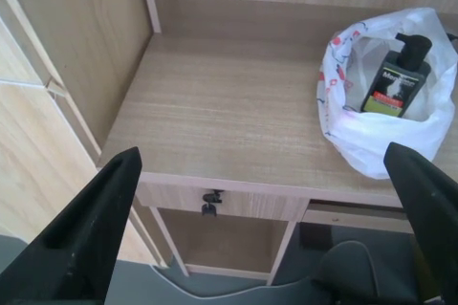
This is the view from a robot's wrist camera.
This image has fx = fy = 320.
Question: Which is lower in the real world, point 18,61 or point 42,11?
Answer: point 18,61

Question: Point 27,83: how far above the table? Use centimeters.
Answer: around 11.0 cm

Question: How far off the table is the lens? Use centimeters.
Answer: around 37.9 cm

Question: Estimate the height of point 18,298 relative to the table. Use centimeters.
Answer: around 30.6 cm

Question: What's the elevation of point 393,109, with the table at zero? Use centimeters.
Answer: around 3.1 cm

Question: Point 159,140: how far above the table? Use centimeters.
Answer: around 0.0 cm

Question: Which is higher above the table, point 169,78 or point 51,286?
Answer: point 51,286

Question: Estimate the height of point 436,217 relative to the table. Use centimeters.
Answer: around 29.1 cm

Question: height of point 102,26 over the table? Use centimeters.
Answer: around 10.1 cm

